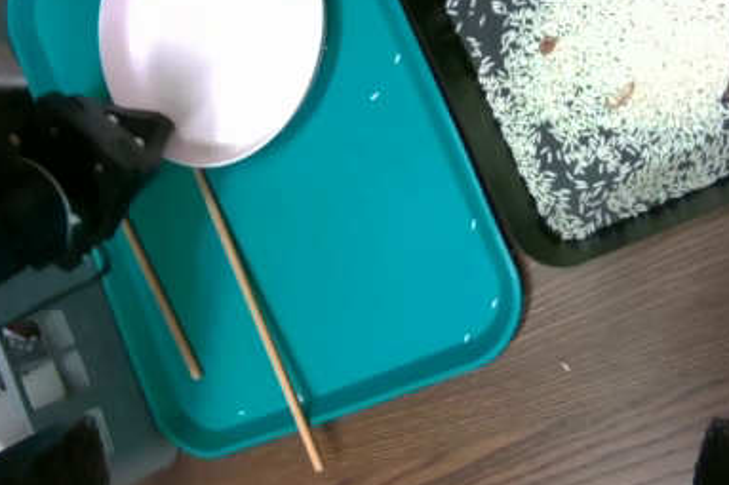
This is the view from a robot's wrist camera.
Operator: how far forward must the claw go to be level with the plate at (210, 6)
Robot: Around 0.372 metres to go.
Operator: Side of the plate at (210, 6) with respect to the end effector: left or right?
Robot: Left, judging by the image.
